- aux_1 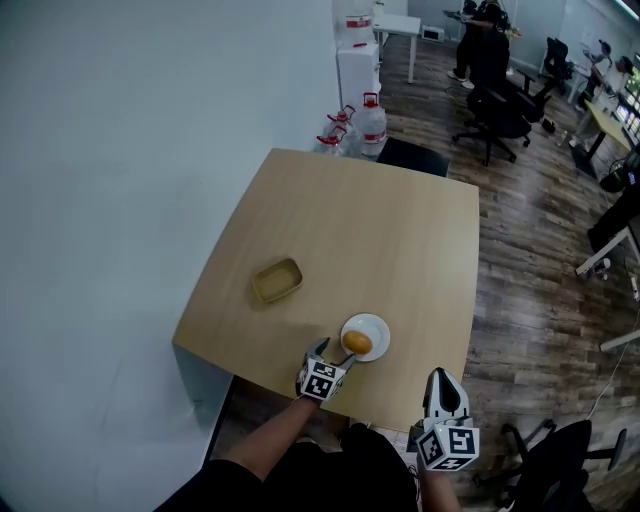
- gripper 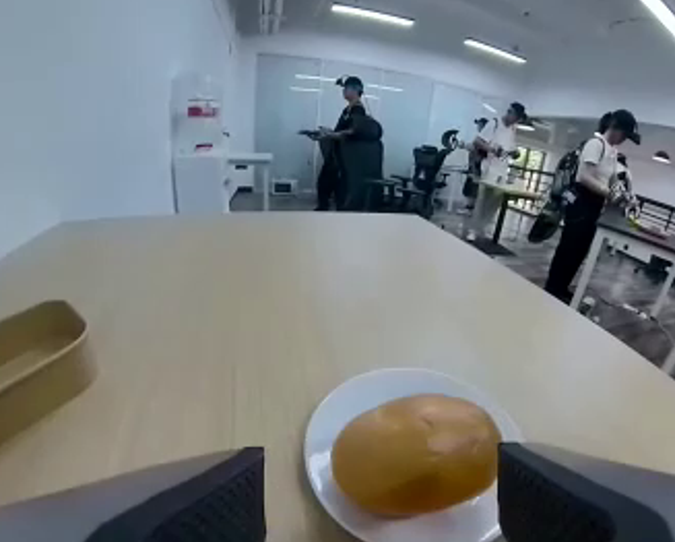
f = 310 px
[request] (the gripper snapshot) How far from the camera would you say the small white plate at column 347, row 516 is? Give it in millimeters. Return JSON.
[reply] {"value_mm": 136}
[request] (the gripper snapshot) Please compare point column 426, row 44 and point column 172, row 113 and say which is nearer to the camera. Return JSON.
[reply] {"value": "point column 172, row 113"}
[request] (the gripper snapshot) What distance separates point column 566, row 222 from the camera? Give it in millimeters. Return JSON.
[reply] {"value_mm": 1830}
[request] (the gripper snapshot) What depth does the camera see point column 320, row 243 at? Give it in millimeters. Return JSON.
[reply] {"value_mm": 603}
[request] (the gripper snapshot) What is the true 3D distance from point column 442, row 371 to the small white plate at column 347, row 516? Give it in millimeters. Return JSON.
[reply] {"value_mm": 159}
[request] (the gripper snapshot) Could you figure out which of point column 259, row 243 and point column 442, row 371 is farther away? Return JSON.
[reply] {"value": "point column 259, row 243"}
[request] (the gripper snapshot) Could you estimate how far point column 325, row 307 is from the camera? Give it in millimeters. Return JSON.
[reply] {"value_mm": 367}
